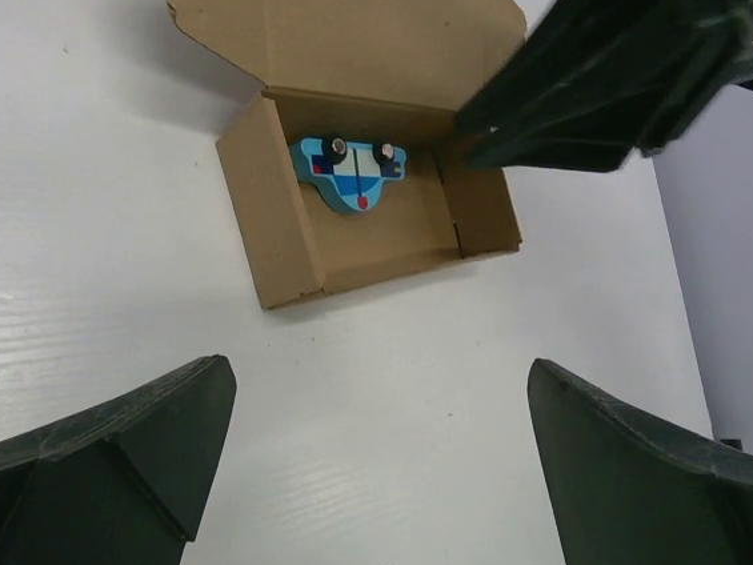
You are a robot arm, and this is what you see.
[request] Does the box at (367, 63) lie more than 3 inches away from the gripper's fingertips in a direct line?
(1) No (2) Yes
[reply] (2) Yes
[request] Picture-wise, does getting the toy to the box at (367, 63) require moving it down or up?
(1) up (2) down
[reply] (1) up
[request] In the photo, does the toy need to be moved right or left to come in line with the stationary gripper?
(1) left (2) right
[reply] (2) right
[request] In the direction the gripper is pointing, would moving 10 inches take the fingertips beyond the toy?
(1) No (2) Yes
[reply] (2) Yes
